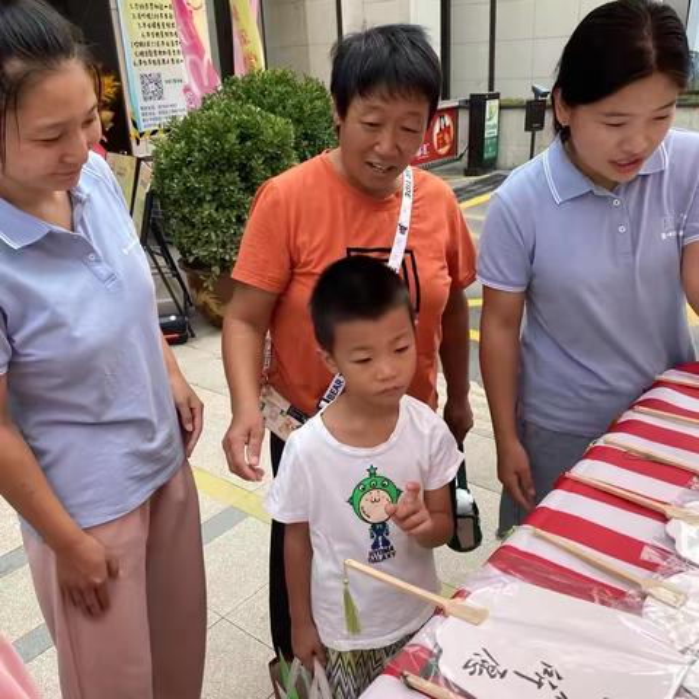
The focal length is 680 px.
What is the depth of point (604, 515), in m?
1.153
